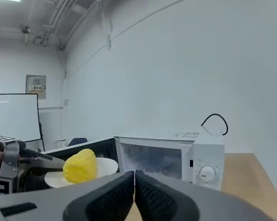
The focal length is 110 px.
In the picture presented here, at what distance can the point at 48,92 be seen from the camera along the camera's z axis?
1912 mm

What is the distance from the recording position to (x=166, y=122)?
0.894 metres

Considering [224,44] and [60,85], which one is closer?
[224,44]

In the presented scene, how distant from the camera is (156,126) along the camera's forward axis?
945mm

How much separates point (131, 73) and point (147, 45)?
1.028 ft

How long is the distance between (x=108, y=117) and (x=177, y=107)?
828 millimetres

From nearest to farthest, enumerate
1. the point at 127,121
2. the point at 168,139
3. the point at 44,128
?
the point at 168,139 < the point at 127,121 < the point at 44,128

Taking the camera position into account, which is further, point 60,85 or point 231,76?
point 60,85

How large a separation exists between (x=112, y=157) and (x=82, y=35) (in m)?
2.314

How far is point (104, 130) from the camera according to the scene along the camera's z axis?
1.374 m

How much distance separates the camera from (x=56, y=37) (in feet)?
5.909

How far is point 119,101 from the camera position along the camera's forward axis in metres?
1.196

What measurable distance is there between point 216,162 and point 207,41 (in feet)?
2.794

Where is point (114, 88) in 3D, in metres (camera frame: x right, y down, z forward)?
(-0.276, -0.261, 1.235)

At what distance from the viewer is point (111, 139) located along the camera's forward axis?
44.1 cm

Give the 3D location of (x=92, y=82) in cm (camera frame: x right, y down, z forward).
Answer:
(-66.4, -40.7, 150.5)

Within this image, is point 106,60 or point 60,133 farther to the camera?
point 60,133

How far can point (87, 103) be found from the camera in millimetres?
1601

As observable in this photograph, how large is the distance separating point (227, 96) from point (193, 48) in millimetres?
430

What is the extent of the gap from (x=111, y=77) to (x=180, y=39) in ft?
2.738

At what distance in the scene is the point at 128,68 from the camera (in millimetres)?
1111

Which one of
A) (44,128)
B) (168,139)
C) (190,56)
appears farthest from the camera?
(44,128)

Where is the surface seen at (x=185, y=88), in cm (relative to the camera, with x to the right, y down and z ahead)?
(35.9, -16.8, 79.2)
